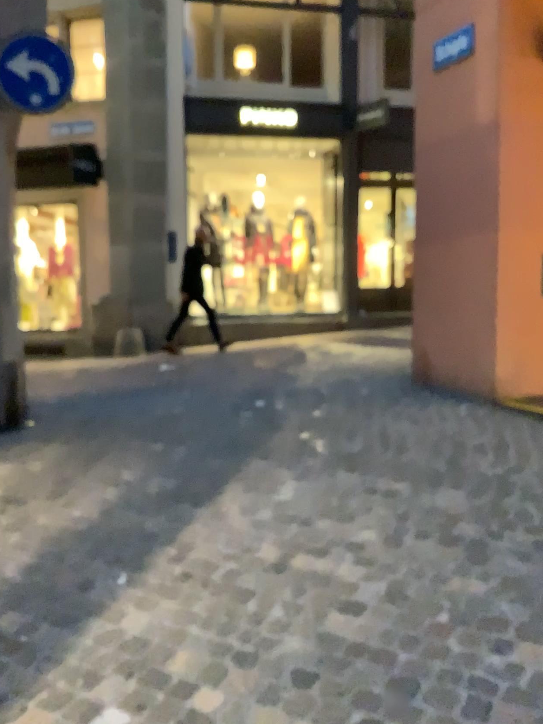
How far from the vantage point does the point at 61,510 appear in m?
3.36

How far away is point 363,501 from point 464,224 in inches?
98.4

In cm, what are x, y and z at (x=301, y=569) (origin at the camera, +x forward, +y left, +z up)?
(263, -11, -77)

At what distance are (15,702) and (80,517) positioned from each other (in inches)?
51.9

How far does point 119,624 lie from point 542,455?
2.39m

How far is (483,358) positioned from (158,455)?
2335mm

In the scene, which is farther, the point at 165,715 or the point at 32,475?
the point at 32,475

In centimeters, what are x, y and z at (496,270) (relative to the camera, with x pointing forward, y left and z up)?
(477, -154, 63)

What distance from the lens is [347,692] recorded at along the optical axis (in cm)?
194

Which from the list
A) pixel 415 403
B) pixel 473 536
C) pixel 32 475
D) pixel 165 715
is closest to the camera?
pixel 165 715

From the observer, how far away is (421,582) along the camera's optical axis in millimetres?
2479

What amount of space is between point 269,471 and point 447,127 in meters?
2.88

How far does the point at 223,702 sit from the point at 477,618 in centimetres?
85

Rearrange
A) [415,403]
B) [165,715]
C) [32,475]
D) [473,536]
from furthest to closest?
[415,403] → [32,475] → [473,536] → [165,715]

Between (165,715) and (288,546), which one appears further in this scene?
(288,546)

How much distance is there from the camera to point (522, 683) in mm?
1923

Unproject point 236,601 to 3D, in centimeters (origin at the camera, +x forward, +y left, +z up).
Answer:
(243, 12, -83)

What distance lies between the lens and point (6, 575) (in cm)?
275

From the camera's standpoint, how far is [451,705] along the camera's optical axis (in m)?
1.86

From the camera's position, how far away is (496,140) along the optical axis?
4645 millimetres

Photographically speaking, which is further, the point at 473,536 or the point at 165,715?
the point at 473,536

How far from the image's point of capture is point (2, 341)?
15.7 ft

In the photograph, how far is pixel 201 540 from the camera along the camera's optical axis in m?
2.94
